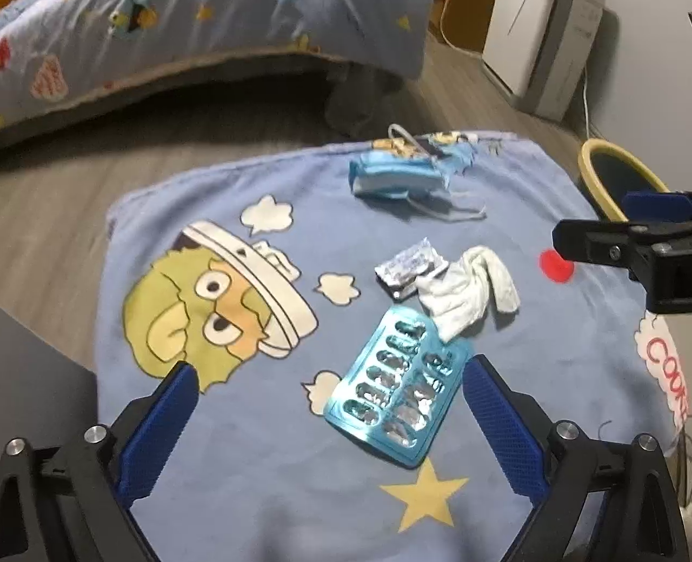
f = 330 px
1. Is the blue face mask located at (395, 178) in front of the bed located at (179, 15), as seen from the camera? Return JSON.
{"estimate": true}
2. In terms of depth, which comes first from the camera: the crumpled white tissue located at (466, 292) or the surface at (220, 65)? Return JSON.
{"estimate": "crumpled white tissue located at (466, 292)"}
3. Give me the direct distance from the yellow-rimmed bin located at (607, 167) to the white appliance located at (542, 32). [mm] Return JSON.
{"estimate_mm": 683}
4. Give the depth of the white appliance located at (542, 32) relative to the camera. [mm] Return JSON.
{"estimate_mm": 680}
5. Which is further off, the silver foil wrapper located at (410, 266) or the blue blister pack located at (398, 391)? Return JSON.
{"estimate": "silver foil wrapper"}
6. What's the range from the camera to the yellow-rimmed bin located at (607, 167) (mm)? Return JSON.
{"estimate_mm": 389}
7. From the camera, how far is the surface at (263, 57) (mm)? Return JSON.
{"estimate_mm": 594}
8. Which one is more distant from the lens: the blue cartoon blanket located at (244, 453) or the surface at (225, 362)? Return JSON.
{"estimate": "surface at (225, 362)"}
